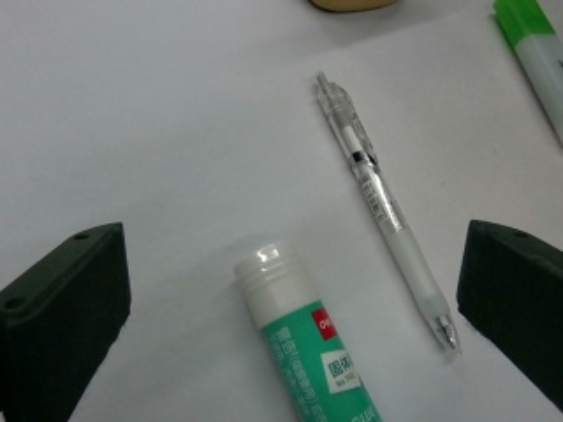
(1) From the camera, how far is the point at (259, 340) (cm)? Answer in JSON.
Solution: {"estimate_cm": 14.6}
(2) From the camera, how far is the point at (417, 366) (cm)? Answer in JSON.
Solution: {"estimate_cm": 15.3}
(3) From the camera, how far is the point at (233, 122) (cm)? Answer in JSON.
Solution: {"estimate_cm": 18.8}
(4) From the camera, how far is the point at (254, 387) (cm)? Answer in JSON.
Solution: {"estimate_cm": 13.8}
